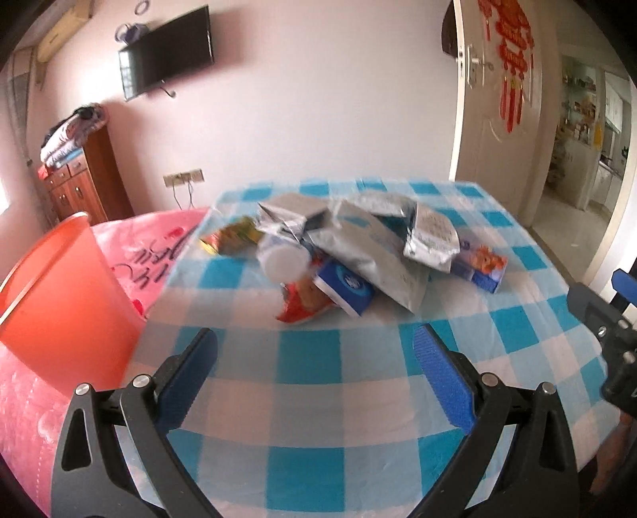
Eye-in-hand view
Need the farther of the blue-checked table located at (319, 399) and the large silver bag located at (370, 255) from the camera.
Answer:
The large silver bag.
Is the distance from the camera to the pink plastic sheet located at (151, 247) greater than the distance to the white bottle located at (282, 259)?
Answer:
Yep.
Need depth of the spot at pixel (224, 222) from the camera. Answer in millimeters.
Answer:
387 millimeters.
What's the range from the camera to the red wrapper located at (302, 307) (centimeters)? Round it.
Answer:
23 centimeters.
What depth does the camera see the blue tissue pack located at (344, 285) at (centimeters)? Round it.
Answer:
22 centimeters.
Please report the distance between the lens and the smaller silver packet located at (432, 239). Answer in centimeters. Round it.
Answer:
22 centimeters.
